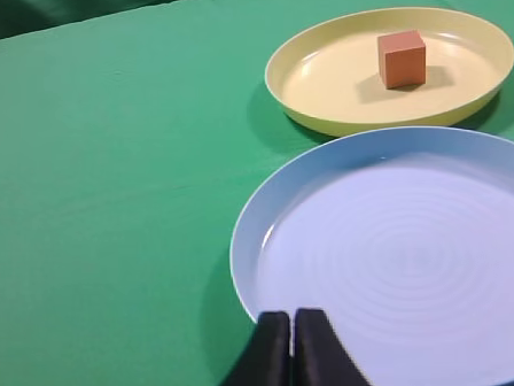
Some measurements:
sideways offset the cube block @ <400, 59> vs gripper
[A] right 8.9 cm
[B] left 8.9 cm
A
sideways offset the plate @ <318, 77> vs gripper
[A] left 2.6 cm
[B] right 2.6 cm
B
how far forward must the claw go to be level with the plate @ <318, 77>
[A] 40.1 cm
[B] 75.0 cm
A
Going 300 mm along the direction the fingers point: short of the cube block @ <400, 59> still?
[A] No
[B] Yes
B
